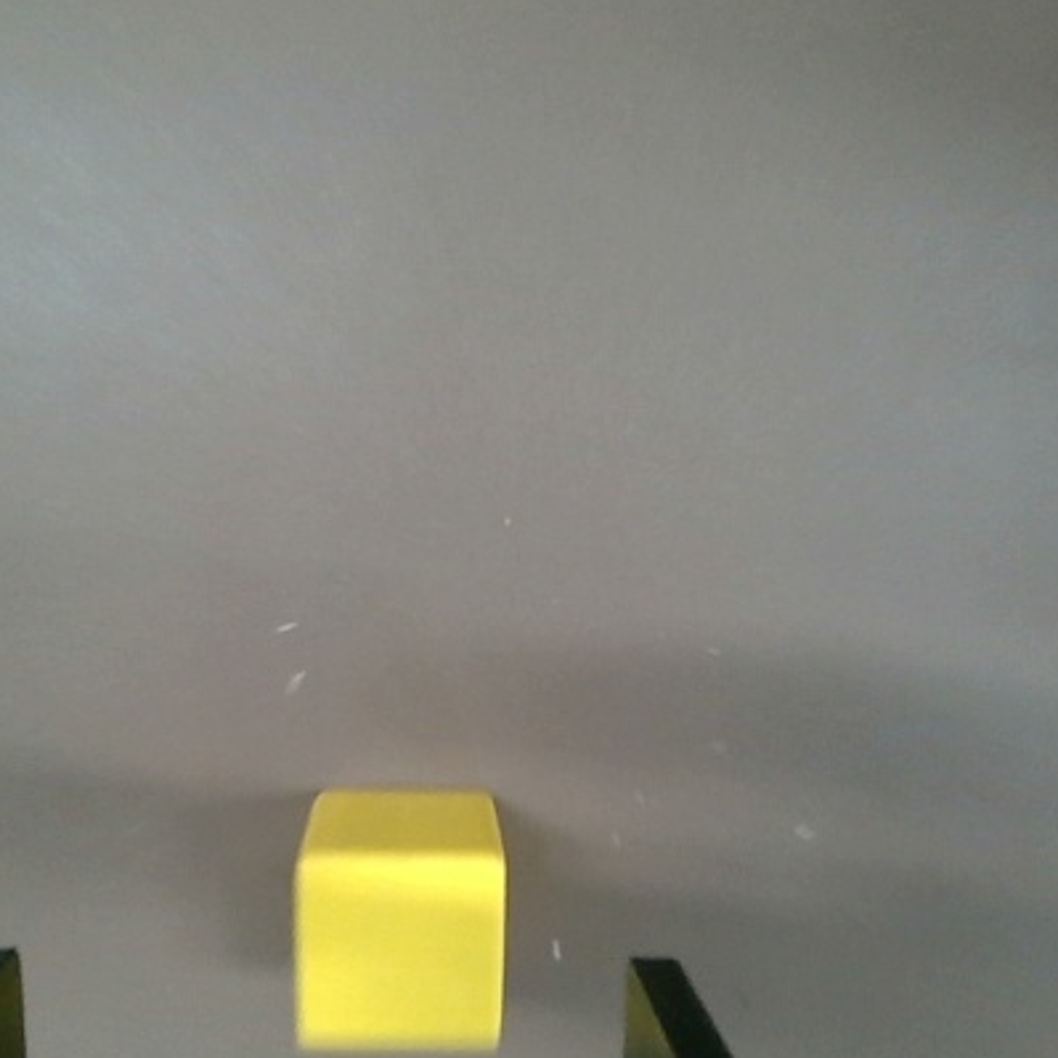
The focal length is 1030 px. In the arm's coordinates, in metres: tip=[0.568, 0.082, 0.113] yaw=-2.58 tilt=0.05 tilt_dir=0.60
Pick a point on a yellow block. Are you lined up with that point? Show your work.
Yellow block: at (404, 868)
Spot straight below the gripper: (380, 771)
Gap right in the image ≈ 0.008 m
Gap up in the image ≈ -0.008 m
Image right, in the arm's axes = (cos(yaw), sin(yaw)) = (cos(-2.58), sin(-2.58)) = (-0.846, -0.533)
Image up, in the arm's axes = (-sin(yaw), cos(yaw)) = (0.533, -0.846)
Move = gap right × image right + gap up × image up = 0.008 × (-0.846, -0.533) + (-0.008) × (0.533, -0.846) = (-0.011, 0.003) m
New position = tip + move = (0.568, 0.082) + (-0.011, 0.003) = (0.557, 0.085) m
Distance to move = √((-0.011)² + 0.003²) = 0.011 m
Lined up (within 0.02 m)? 0.011 < 0.02, so yes
